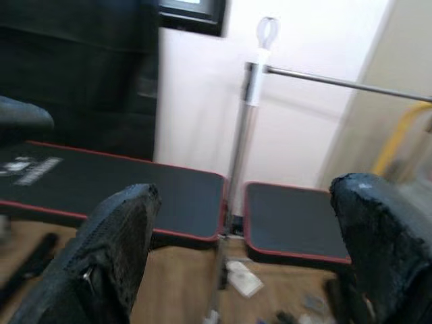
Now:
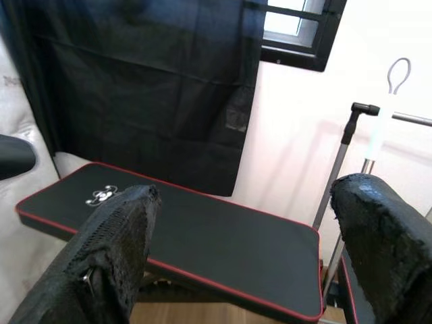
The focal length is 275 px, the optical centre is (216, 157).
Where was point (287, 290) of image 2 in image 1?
[190, 224]
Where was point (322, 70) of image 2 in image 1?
[224, 36]
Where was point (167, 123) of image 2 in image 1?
[79, 94]
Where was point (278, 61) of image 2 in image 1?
[184, 28]
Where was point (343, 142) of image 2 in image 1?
[242, 99]
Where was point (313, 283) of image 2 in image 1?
[215, 217]
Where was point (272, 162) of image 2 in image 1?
[189, 126]
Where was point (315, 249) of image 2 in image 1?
[220, 190]
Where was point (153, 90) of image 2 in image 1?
[59, 61]
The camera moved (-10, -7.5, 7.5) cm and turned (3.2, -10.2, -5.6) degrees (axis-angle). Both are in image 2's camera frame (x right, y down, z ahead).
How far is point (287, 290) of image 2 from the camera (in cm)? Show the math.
Same point in image 1: (190, 224)
Lens distortion: small
Without the rotation = (190, 224) rotated by (-3.2, 10.2, 5.6) degrees = (232, 240)
Shift in x = 232 − 287 = -55 px
Pixels from centre = 232 − 216 = 16 px
Depth = (focal length × move right − pixels from centre × move ahead) ÷ shift = (275 × (-10) − 16 × 7.5) ÷ (-55) = (-2750 − 120) ÷ (-55) = -2870 ÷ (-55) = 52.2 cm
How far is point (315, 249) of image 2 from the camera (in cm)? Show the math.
Same point in image 1: (220, 190)
Lens distortion: small
Without the rotation = (220, 190) rotated by (-3.2, 10.2, 5.6) degrees = (266, 209)
Shift in x = 266 − 315 = -49 px
Pixels from centre = 266 − 216 = 50 px
Depth = (focal length × move right − pixels from centre × move ahead) ÷ shift = (275 × (-10) − 50 × 7.5) ÷ (-49) = (-2750 − 375) ÷ (-49) = -3125 ÷ (-49) = 63.8 cm
